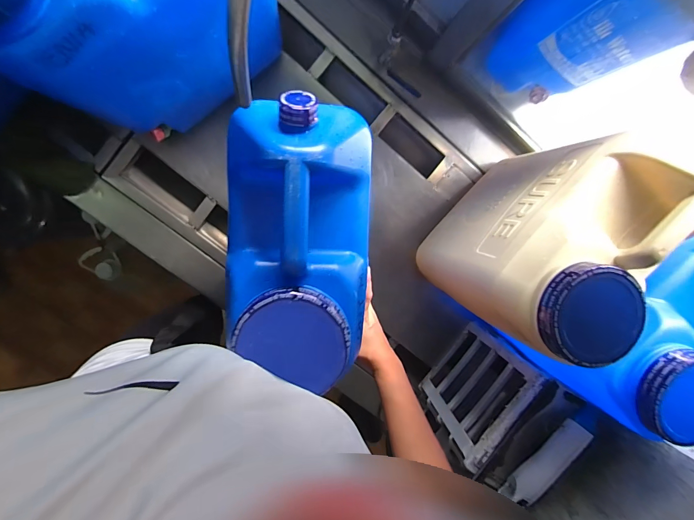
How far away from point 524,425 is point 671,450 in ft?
0.63

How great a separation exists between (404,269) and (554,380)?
368mm

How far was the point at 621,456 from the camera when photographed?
0.55 meters

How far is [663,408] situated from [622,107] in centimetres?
121.8

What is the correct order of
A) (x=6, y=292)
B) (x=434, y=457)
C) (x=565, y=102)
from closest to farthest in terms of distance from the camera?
(x=434, y=457) → (x=6, y=292) → (x=565, y=102)

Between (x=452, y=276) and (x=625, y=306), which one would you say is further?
(x=452, y=276)

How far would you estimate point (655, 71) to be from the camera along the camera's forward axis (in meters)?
1.08

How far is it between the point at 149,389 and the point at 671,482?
0.67m

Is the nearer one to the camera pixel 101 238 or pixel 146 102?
pixel 146 102

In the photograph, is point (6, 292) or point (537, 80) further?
point (6, 292)

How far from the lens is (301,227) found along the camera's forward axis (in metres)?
0.34

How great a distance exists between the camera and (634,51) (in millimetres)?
480

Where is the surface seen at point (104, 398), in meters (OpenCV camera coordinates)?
(-0.144, 0.082, 0.205)

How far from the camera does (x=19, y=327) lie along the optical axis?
4.121 ft

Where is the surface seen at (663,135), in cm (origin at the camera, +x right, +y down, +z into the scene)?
(102.5, -40.2, 110.7)

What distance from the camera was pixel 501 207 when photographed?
0.55 meters

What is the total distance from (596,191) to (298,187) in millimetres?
391

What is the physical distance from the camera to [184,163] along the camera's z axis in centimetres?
71.0

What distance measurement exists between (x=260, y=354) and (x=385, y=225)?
0.51 metres

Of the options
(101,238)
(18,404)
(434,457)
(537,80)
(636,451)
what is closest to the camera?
(18,404)

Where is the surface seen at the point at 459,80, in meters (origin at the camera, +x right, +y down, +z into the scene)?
(0.232, -0.371, 0.702)

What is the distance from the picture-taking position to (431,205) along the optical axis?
77.8cm

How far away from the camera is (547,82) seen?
0.66 m
